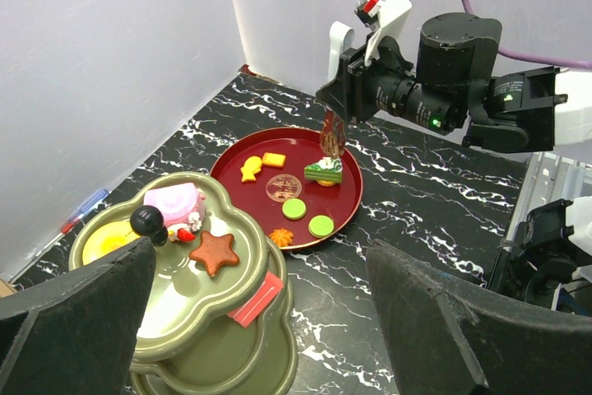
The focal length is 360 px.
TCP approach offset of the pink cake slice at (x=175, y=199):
15.5 cm
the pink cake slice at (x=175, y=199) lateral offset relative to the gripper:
left 9.0 cm
